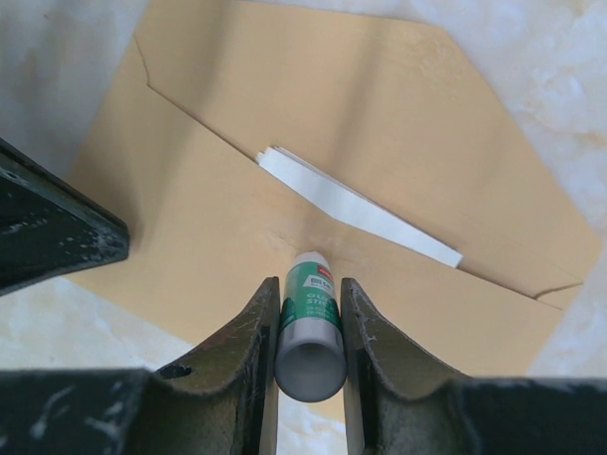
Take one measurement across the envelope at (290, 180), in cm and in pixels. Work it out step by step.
Physical size ≈ 21.9 cm
Opposite edges: (77, 156), (579, 213)
Size in pixels = √((579 - 77)² + (213 - 156)²) = 505 px
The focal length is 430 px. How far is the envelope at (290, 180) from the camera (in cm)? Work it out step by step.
Depth = focal length · physical size / size in pixels = 430 · 21.9 / 505 = 18.6 cm
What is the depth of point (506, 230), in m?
0.19
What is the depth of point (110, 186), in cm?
18.5
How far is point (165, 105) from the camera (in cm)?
18.1
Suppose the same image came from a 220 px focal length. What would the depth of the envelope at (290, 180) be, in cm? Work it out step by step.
Depth = focal length · physical size / size in pixels = 220 · 21.9 / 505 = 9.5 cm
